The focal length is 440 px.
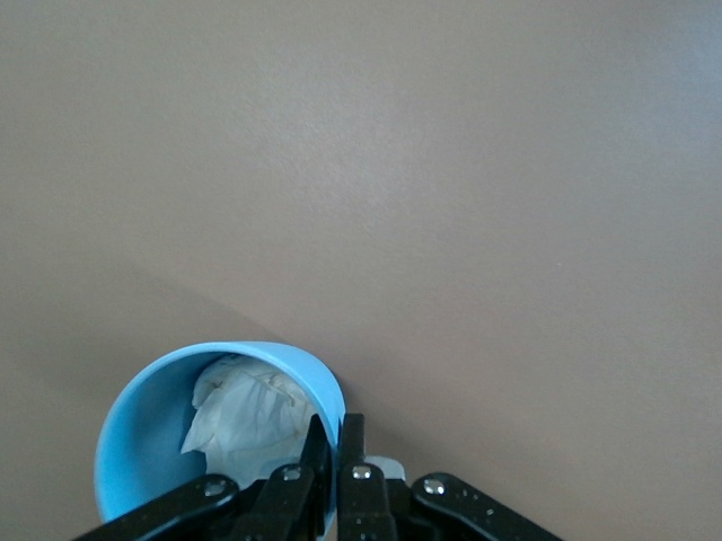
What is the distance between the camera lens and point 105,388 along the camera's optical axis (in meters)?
0.243

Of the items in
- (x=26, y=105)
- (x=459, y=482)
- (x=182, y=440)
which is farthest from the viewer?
(x=26, y=105)

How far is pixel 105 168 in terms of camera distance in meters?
0.240

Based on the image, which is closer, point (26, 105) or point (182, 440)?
point (182, 440)

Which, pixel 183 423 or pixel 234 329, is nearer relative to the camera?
pixel 183 423

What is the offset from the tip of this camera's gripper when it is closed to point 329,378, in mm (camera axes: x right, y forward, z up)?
(-7, 57, 10)

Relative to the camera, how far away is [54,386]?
24.2cm

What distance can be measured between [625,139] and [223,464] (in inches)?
10.42

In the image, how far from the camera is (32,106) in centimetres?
23.8

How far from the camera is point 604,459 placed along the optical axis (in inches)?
9.80

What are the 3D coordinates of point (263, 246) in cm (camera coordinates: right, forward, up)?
(-5.6, 24.3, 1.6)

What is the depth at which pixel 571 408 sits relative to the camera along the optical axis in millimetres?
248

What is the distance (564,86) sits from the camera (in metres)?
0.244

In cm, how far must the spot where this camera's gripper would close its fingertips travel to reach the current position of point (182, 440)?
6.3

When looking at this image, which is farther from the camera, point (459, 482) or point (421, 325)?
point (421, 325)

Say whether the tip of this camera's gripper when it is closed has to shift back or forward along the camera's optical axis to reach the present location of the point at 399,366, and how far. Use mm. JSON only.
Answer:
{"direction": "forward", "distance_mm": 81}

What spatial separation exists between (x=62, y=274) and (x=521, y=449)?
0.276 meters

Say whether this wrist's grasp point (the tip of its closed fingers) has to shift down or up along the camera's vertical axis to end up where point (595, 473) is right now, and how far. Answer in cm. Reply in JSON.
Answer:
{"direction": "down", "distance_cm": 5.2}

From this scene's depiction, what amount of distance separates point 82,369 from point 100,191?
0.100 m

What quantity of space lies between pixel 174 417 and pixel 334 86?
18.5 cm

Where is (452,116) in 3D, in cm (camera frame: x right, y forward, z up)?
(4.9, 24.3, 8.9)

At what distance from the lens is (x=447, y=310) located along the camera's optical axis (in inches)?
9.66

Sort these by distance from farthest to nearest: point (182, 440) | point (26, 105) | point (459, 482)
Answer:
point (26, 105), point (182, 440), point (459, 482)

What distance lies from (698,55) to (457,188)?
0.157 meters

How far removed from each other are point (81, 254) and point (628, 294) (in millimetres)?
308

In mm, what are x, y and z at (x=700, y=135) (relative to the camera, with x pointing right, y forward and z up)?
(191, 246, 79)

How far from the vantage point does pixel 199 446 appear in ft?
0.565
